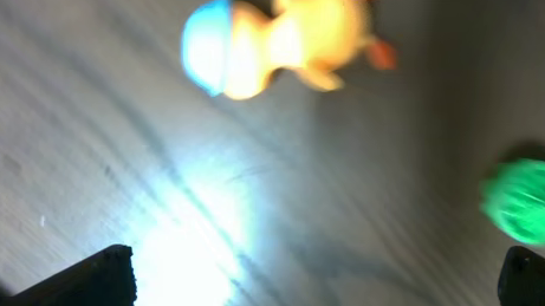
- Give me the range from the camera to the ball.
Options: 23.5 centimetres | 15.7 centimetres | 35.1 centimetres | 52.5 centimetres
- 23.5 centimetres
- Q: in the gripper's frame, how should the end effector translate to align with the blue cap?
Options: 5.5 centimetres to the right, then 2.4 centimetres up | 5.5 centimetres to the left, then 2.4 centimetres up | 5.5 centimetres to the right, then 2.4 centimetres down | 5.5 centimetres to the left, then 2.4 centimetres down
- 5.5 centimetres to the left, then 2.4 centimetres up
- Project the fingertip-to-blue cap vector onto the approach axis: how long is it?
Options: 13.3 centimetres | 7.2 centimetres
- 13.3 centimetres
